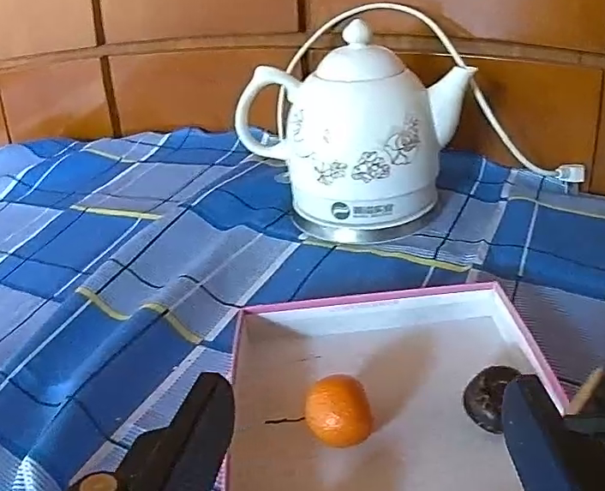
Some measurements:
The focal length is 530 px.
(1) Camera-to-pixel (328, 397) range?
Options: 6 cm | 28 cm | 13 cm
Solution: 28 cm
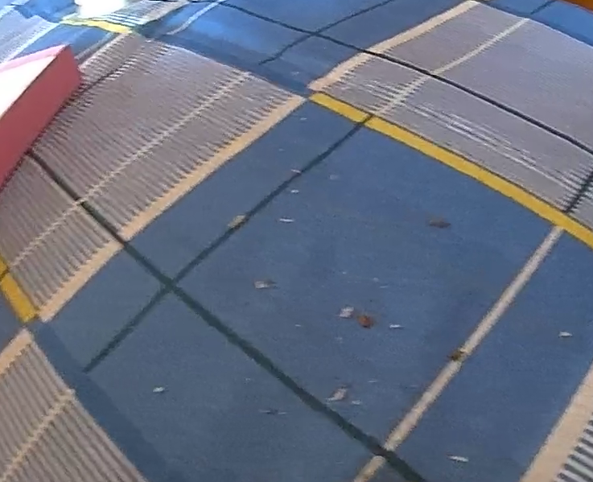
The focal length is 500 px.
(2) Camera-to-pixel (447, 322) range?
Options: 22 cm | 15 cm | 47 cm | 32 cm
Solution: 15 cm
